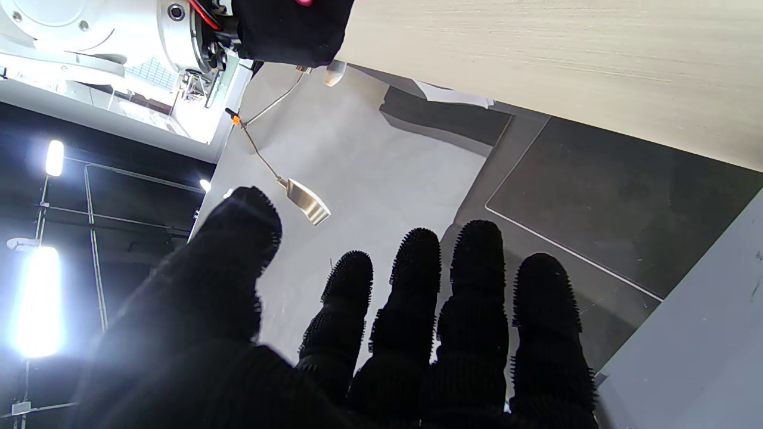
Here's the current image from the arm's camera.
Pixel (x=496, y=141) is 3.7cm above the table.
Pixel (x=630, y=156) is 0.0cm above the table.
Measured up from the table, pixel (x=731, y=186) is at 0.0cm.
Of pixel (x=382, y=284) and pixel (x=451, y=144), pixel (x=451, y=144) is lower.
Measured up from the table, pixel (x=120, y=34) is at 16.2cm.
